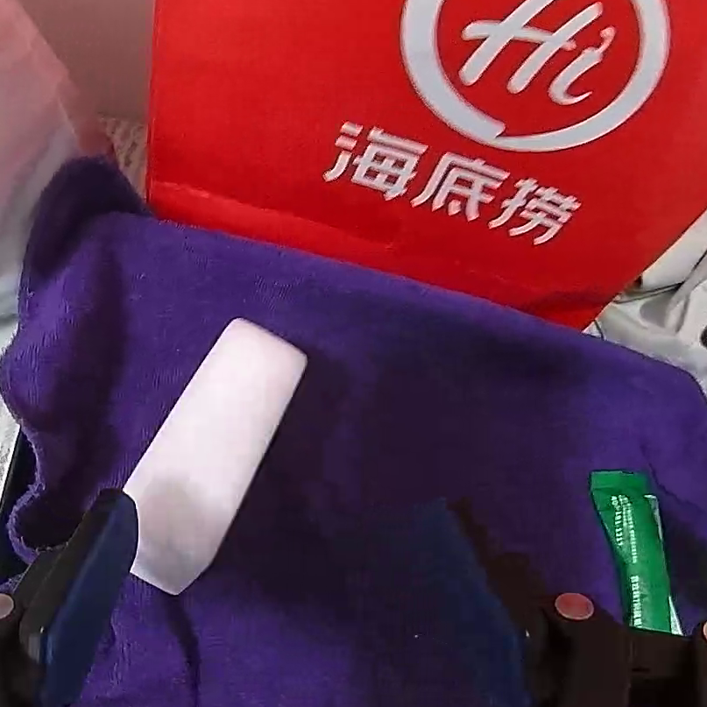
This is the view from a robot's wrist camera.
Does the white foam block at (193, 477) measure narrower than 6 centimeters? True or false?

True

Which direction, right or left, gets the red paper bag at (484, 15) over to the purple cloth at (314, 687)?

Left

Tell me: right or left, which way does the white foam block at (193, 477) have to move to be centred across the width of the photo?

Right

